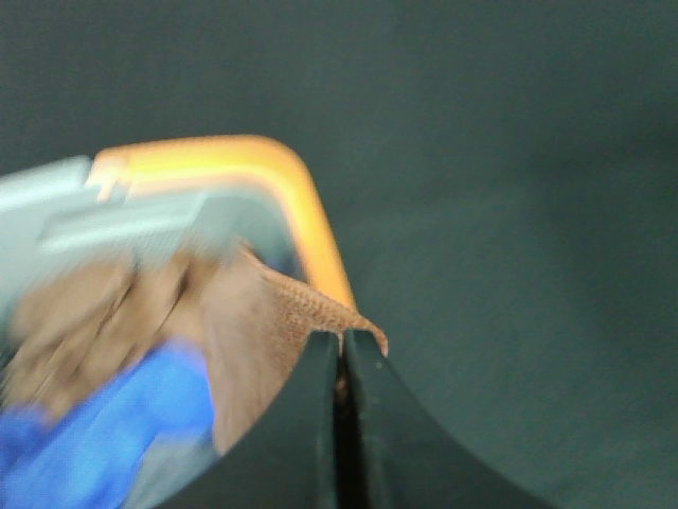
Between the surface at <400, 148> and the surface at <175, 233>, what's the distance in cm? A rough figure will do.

30

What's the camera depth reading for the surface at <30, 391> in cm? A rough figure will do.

41

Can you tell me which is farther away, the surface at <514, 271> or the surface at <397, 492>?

surface at <514, 271>

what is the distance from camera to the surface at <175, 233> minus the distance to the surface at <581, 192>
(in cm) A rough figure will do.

-18

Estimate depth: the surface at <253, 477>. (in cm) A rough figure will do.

7

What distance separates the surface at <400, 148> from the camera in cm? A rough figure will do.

62

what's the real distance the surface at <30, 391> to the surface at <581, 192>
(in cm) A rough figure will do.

59

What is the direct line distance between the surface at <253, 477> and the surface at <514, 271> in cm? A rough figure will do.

54

